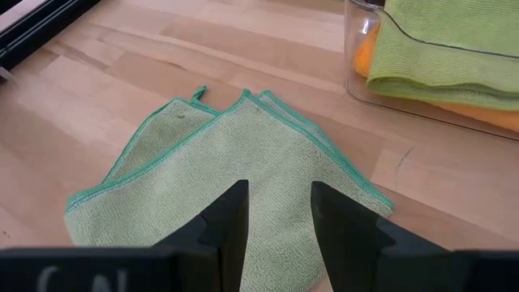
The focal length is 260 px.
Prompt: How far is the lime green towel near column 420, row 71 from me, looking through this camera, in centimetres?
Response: 22.7

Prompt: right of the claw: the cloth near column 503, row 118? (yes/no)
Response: Yes

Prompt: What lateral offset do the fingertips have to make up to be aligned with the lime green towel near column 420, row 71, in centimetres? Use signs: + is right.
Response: +12.9

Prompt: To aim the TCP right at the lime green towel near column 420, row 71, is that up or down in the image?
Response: up

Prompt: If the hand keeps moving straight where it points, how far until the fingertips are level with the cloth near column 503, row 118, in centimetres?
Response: 11.5

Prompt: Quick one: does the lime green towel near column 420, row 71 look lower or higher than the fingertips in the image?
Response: Higher

